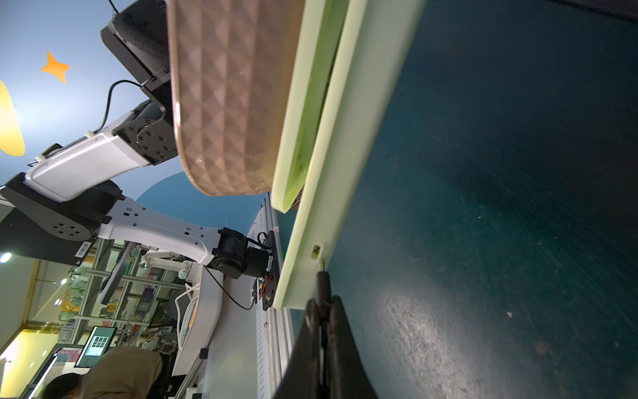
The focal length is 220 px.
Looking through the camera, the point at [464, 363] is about 18 centimetres away.
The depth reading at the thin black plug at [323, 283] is 9 centimetres.
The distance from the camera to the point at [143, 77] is 24 centimetres.
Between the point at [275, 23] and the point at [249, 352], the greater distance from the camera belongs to the point at [249, 352].
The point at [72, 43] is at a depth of 54 centimetres.
